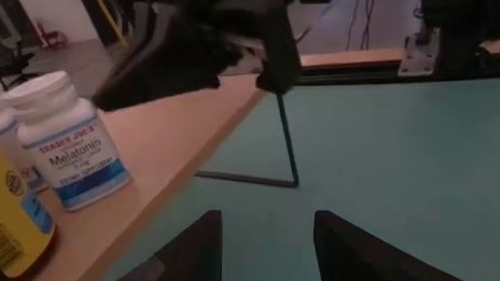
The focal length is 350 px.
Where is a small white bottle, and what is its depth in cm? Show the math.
Position in the image: (65, 138)
Edge pixels: (31, 156), (100, 120)
Apparent size = sqrt((100 - 31)**2 + (156 - 120)**2) = 78 px
Real size ~ 4.9 cm
Distance from the camera = focal length * real size / apparent size = 350 * 4.9 / 78 = 22.0 cm
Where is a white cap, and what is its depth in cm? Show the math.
Position in the image: (45, 94)
Edge pixels: (14, 109), (71, 83)
Apparent size = sqrt((71 - 14)**2 + (109 - 83)**2) = 63 px
Real size ~ 3.9 cm
Distance from the camera = focal length * real size / apparent size = 350 * 3.9 / 63 = 21.7 cm
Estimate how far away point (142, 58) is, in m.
0.22
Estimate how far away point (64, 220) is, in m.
0.24
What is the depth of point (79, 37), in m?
4.32
